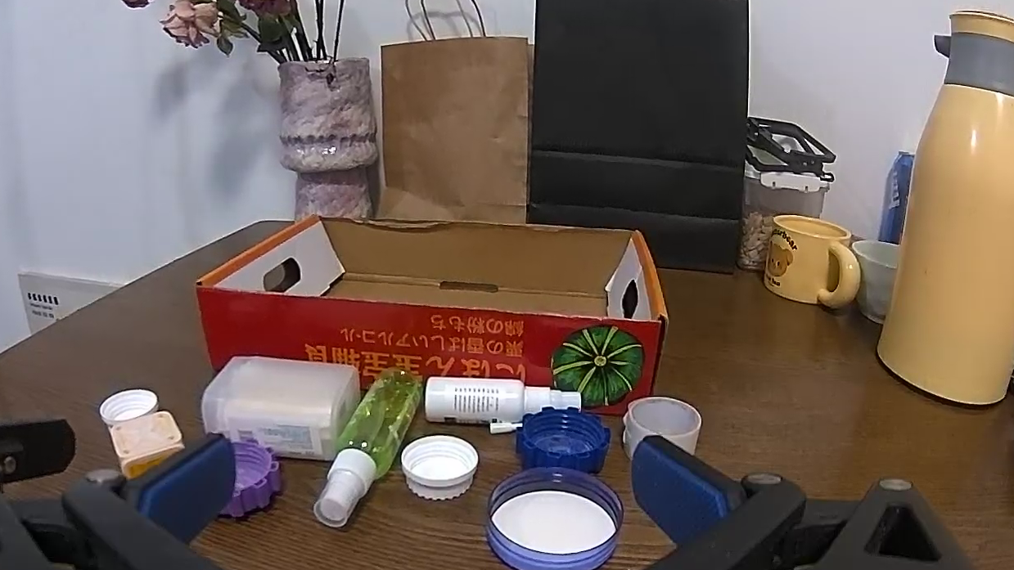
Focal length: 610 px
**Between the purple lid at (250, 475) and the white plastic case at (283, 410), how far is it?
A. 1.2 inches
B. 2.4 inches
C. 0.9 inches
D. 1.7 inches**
D

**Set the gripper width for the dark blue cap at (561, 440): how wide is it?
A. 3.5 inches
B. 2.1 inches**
B

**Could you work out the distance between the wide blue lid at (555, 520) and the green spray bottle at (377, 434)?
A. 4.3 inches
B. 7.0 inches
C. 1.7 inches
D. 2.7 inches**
A

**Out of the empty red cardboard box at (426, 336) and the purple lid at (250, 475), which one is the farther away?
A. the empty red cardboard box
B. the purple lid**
A

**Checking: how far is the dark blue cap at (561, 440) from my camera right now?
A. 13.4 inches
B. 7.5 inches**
A

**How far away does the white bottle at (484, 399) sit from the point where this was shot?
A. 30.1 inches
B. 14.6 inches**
B

